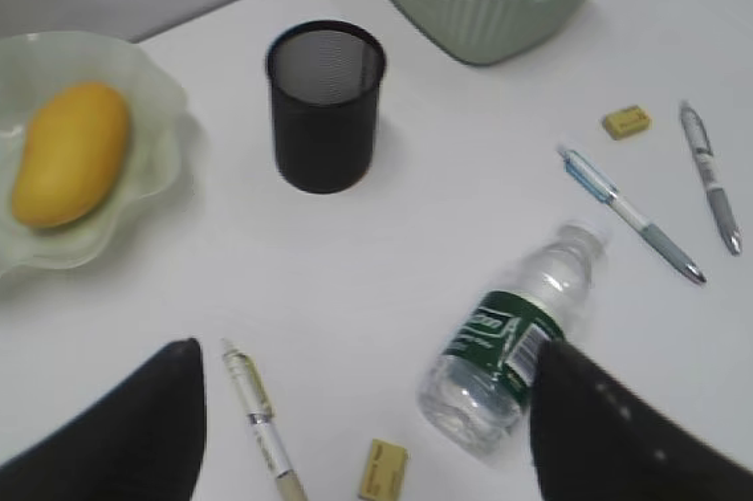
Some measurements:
1. How does the arm need to move the fingertips, in the gripper frame, to reach the eraser at <387, 457> (cm)?
1.8 cm to the right, then 19.8 cm down, then 20.4 cm forward.
2. Measured only along the gripper's pointing direction, how far away from the fingertips is the mango (cm)?
32.9 cm.
3. Sideways, where's the mango compared to the fingertips (cm)?
19.1 cm to the left.
4. Up or down, in the image from the gripper's camera, to point the fingers at the bottle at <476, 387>?
Down.
5. Relative to the hand, does the bottle fall on the left or right?
Right.
6. Is the pen at <597, 183> inside 30 cm of the manipulator's finger tips? Answer yes or no.
No.
